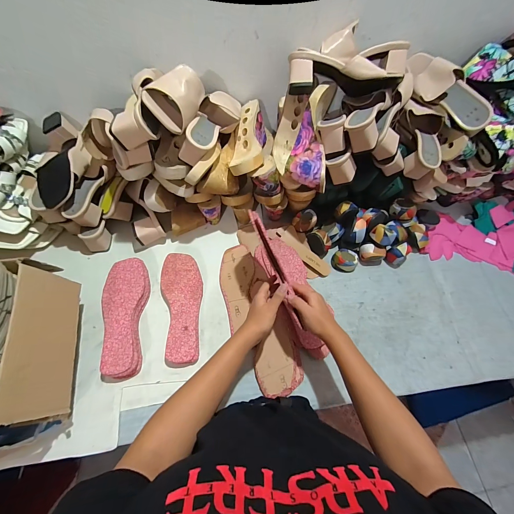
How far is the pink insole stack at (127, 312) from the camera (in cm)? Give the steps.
Edges: (131, 257), (116, 381)
True size: about 26.6 cm
Apparent size = sqrt((131 - 116)^2 + (381 - 257)^2) = 125 px
Focal length: about 260 px
Distance from the camera = focal length * true size / apparent size = 260 * 26.6 / 125 = 55.3 cm
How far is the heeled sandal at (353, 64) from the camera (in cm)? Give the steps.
Edges: (288, 57), (406, 61)
True size: about 24.5 cm
Apparent size = sqrt((406 - 288)^2 + (61 - 57)^2) = 118 px
Distance from the camera = focal length * true size / apparent size = 260 * 24.5 / 118 = 54.0 cm
